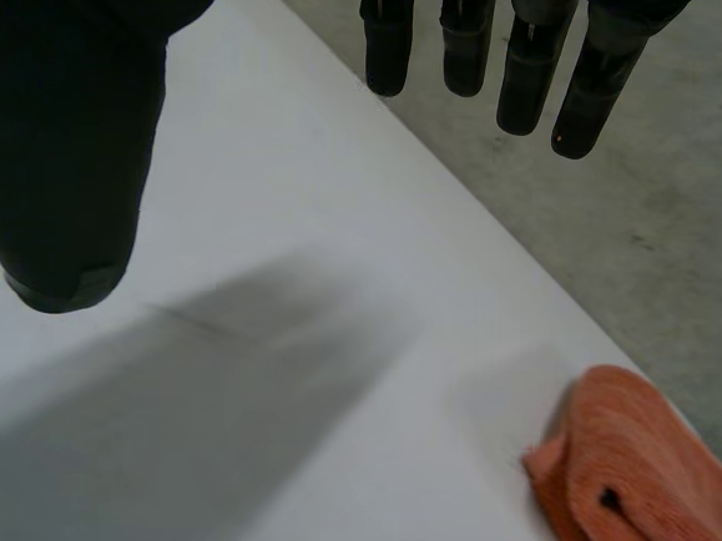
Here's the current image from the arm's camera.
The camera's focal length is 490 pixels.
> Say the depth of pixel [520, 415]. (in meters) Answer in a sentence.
Measured from the camera, pixel [520, 415] is 0.340 m away.
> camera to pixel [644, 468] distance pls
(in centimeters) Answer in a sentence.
Pixel [644, 468] appears at a camera distance of 24.1 cm.
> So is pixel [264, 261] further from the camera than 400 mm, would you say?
no
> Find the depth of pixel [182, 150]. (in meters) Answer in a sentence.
From the viewpoint of this photo, pixel [182, 150] is 0.298 m away.
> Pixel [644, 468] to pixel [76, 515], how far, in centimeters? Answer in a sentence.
Between pixel [644, 468] and pixel [76, 515], the distance is 24.6 cm.
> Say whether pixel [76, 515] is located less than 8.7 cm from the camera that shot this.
no
